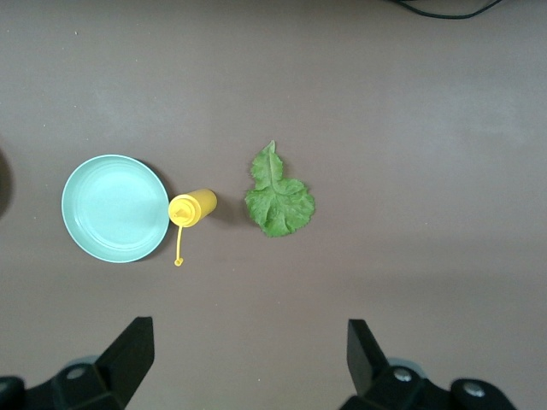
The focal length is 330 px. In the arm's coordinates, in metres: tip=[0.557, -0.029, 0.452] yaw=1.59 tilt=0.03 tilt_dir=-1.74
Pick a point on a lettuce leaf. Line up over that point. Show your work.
Lettuce leaf: pixel (279, 202)
Spot straight below the gripper: (274, 212)
Gap right in the image ≈ 0.009 m
Gap up in the image ≈ 0.018 m
Image right, in the arm's axes = (cos(yaw), sin(yaw)) = (cos(1.59), sin(1.59)) = (-0.019, 1.000)
Image up, in the arm's axes = (-sin(yaw), cos(yaw)) = (-1.000, -0.019)
Move = gap right × image right + gap up × image up = 0.009 × (-0.019, 1.000) + 0.018 × (-1.000, -0.019) = (-0.018, 0.009) m
Goal = tip + move = (0.557, -0.029) + (-0.018, 0.009) = (0.539, -0.020) m
Length of the move = √((-0.018)² + 0.009²) = 0.02012 m
Lined up already (within 0.02 m)? 0.02012 ≥ 0.02, so no
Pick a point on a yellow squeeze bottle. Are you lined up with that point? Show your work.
Yellow squeeze bottle: pixel (189, 208)
Spot straight below the gripper: (274, 212)
Gap right in the image ≈ -0.117 m
Gap up in the image ≈ 0.024 m
Image right, in the arm's axes = (cos(yaw), sin(yaw)) = (cos(1.59), sin(1.59)) = (-0.019, 1.000)
Image up, in the arm's axes = (-sin(yaw), cos(yaw)) = (-1.000, -0.019)
Move = gap right × image right + gap up × image up = -0.117 × (-0.019, 1.000) + 0.024 × (-1.000, -0.019) = (-0.022, -0.117) m
Goal = tip + move = (0.557, -0.029) + (-0.022, -0.117) = (0.535, -0.146) m
Length of the move = √((-0.022)² + (-0.117)²) = 0.119 m
Lined up (within 0.02 m)? 0.119 ≥ 0.02, so no
